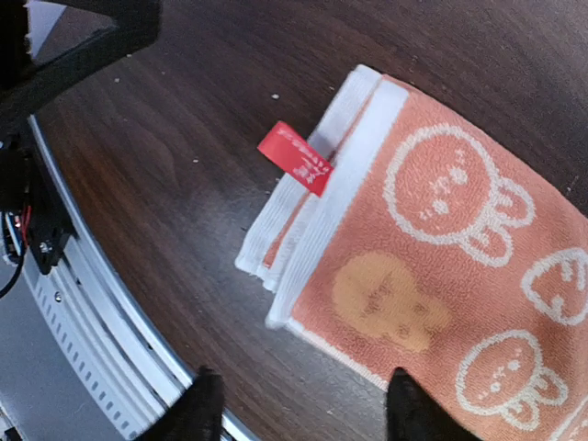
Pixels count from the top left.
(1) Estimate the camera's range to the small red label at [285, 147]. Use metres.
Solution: 0.124 m
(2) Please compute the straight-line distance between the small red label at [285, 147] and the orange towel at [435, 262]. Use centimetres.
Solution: 8.1 cm
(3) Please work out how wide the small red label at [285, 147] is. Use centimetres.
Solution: 1.4 cm
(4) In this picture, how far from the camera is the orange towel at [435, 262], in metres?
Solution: 0.126 m
